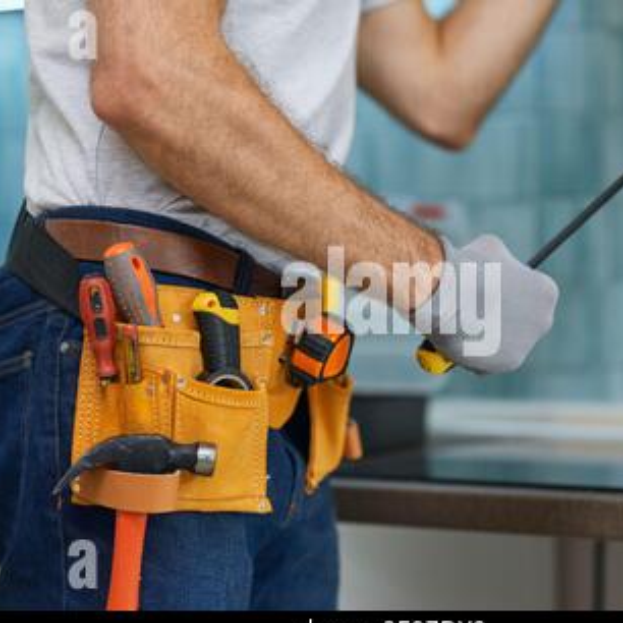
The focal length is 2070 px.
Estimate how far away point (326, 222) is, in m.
1.58
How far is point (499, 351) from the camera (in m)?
1.68
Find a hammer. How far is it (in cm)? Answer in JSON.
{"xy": [137, 522], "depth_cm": 154.9}
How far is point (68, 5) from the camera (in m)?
1.61
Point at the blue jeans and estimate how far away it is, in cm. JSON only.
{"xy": [64, 532], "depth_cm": 158.2}
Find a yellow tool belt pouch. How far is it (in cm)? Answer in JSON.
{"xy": [198, 412], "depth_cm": 156.4}
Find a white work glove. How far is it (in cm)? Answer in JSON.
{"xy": [487, 308], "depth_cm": 165.5}
